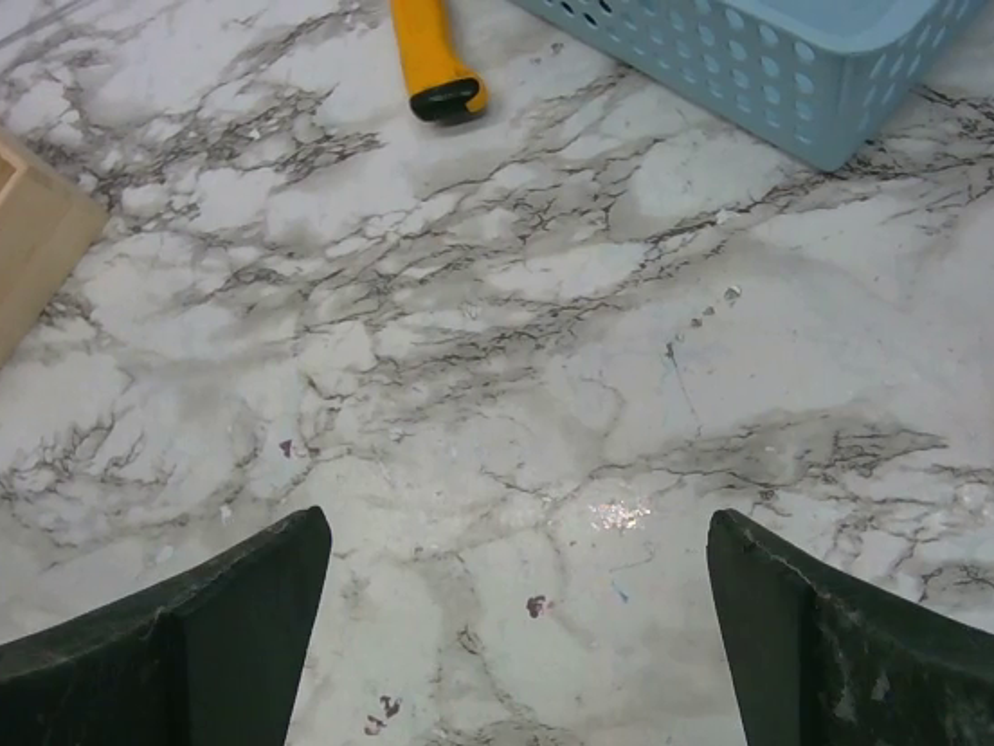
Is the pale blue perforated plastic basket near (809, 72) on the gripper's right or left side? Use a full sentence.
Relative to the end effector, the pale blue perforated plastic basket near (809, 72) falls on the right.
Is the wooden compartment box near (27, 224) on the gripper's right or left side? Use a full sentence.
Relative to the end effector, the wooden compartment box near (27, 224) falls on the left.
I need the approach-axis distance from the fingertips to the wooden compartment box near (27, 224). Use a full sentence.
Depth-wise, along the approach, the wooden compartment box near (27, 224) lies in front of the fingers by 10.7 inches.
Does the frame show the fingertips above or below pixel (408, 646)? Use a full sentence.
In the frame, the fingertips are above pixel (408, 646).
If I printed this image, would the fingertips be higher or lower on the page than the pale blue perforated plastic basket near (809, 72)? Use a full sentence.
In the image, the fingertips appear lower than the pale blue perforated plastic basket near (809, 72).
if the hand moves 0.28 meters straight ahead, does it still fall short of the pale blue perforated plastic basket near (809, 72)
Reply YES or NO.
NO.
